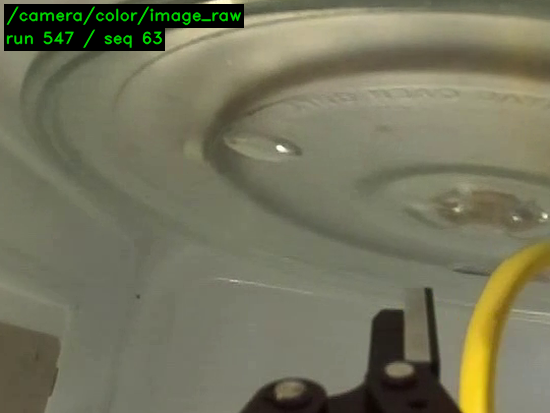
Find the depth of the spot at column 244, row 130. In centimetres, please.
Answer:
19.4
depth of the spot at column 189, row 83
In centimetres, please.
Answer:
17.4
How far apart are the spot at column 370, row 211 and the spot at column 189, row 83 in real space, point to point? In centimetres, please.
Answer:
8.8
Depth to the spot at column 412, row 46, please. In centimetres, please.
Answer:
13.3
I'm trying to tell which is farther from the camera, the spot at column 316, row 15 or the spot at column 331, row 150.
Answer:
spot at column 331, row 150
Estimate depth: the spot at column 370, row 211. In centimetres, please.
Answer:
23.8
